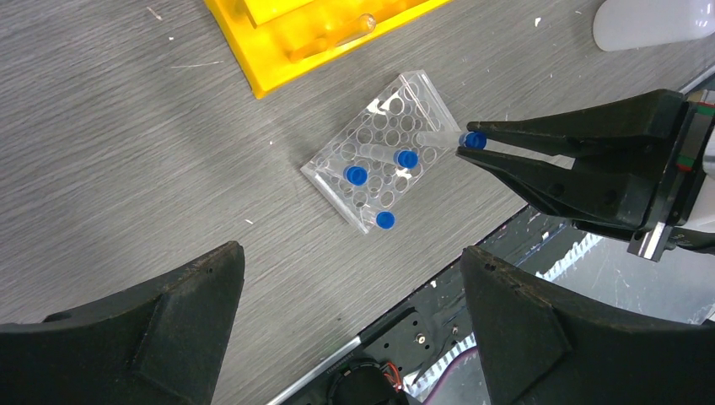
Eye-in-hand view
I need the distance from the fingertips to the yellow holed rack near <289, 35>. Measure in centimetres. 20.1 cm
What lateral offset do the fingertips have to make up to be aligned with the white squeeze bottle near <634, 23> in centimetres? right by 30.2 cm
After going 20 cm forward, am I still short of the white squeeze bottle near <634, 23>? Answer yes or no. yes
